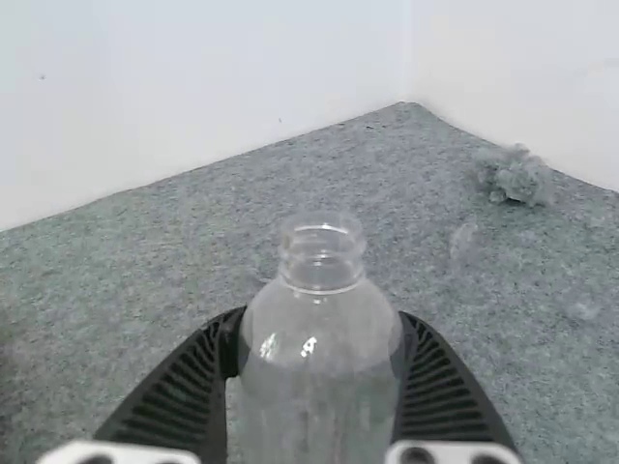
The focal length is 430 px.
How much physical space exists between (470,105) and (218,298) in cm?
40.3

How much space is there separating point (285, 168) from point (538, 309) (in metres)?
0.30

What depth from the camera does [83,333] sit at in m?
0.32

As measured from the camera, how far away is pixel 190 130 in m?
0.49

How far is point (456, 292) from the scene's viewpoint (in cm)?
33.4

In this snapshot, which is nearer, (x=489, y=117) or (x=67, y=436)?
(x=67, y=436)

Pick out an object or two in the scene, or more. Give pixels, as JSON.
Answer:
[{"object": "clear bottle", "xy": [319, 291]}]

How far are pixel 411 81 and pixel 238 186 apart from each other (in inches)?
12.26

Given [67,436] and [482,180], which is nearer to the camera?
[67,436]

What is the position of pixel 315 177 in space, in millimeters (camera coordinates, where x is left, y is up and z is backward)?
(3, 62, -487)

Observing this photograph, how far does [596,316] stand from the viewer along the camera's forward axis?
309 millimetres

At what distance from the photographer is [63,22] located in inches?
15.09

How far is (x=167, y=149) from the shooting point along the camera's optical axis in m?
0.49

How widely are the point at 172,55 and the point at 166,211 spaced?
159 mm

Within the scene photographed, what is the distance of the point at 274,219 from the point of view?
42.6 centimetres

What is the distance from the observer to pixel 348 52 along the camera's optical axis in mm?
558

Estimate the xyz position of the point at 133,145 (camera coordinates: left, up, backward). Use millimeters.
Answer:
(198, 94, -469)

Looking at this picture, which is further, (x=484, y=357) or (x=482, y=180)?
(x=482, y=180)
